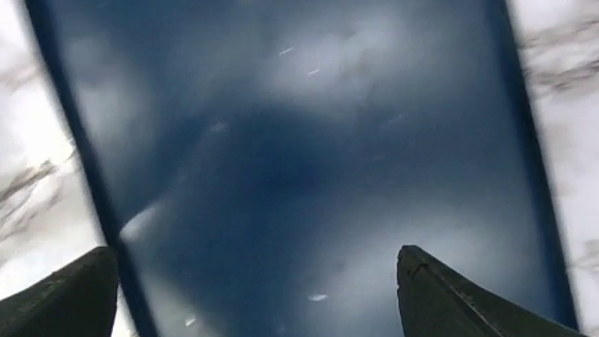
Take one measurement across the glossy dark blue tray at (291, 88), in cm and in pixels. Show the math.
True size ≈ 21.7 cm
Edge pixels: (92, 195), (520, 69)
Apparent size = sqrt((520 - 92)^2 + (195 - 69)^2) = 446 px
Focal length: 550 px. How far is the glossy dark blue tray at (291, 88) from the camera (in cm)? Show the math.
Depth = focal length * true size / apparent size = 550 * 21.7 / 446 = 26.8 cm
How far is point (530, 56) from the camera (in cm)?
26.2
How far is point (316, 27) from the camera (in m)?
0.260
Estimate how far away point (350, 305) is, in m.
0.279
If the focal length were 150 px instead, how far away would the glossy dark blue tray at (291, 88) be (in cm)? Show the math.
Depth = focal length * true size / apparent size = 150 * 21.7 / 446 = 7.3 cm
